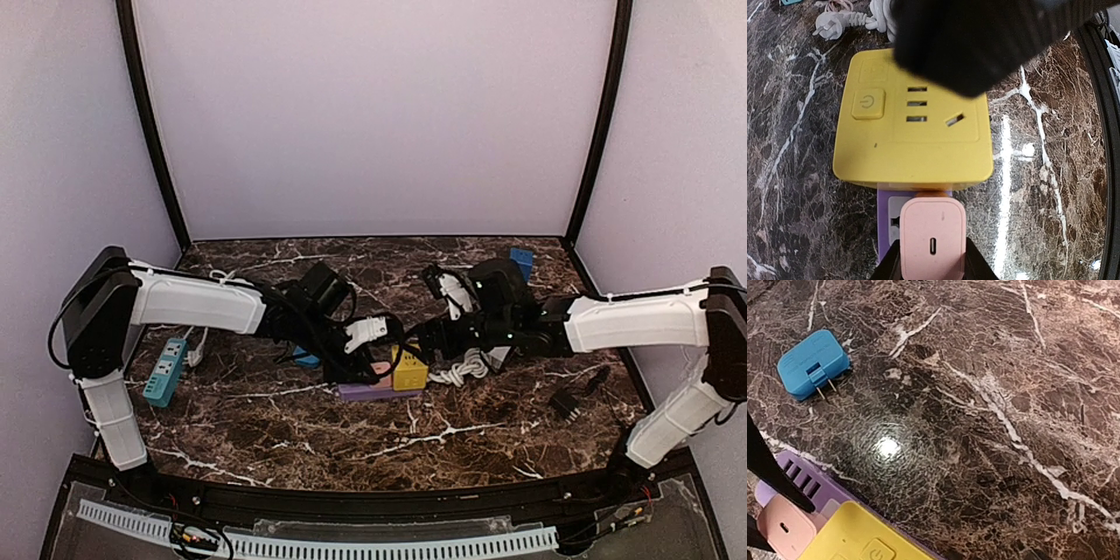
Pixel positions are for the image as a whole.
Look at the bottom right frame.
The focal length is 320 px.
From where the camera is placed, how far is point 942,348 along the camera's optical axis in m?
0.28

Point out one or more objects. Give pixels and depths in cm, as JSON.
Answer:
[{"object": "counter", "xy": [1019, 369], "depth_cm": 25.9}]

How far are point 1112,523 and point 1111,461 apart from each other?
45 millimetres

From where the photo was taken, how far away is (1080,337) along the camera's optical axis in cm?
26.1

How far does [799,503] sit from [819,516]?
1.6 centimetres

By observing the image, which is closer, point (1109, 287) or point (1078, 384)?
point (1078, 384)

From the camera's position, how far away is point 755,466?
141 mm

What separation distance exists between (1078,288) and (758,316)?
0.38 metres

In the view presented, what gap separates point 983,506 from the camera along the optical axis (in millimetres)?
220

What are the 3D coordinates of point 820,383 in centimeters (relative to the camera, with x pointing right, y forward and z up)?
(-10.2, 27.9, 3.3)

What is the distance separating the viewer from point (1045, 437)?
0.761 ft

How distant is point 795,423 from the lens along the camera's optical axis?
0.907 ft

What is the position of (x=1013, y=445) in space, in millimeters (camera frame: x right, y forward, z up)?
(59, 234, -19)

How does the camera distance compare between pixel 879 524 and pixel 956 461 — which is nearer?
pixel 879 524

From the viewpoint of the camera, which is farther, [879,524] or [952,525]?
[952,525]

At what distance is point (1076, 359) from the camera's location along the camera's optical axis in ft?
0.83

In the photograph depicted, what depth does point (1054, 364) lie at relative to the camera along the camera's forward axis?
0.836ft

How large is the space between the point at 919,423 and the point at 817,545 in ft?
0.45
